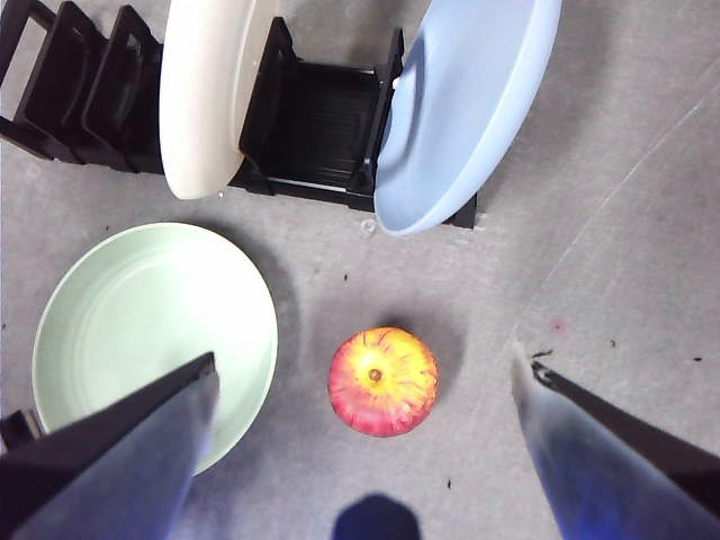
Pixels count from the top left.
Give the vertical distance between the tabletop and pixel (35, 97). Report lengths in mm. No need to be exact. 68
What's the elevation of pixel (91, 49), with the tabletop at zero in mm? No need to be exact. 43
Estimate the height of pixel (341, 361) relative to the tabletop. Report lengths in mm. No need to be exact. 61
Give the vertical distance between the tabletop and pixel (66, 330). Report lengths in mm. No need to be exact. 16
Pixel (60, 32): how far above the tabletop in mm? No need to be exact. 68
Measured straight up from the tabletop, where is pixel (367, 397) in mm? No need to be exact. 62
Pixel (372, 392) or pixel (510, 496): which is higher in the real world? pixel (372, 392)
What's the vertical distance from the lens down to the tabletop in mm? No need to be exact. 378
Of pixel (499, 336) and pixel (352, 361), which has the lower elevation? pixel (499, 336)
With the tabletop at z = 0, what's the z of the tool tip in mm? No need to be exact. 244
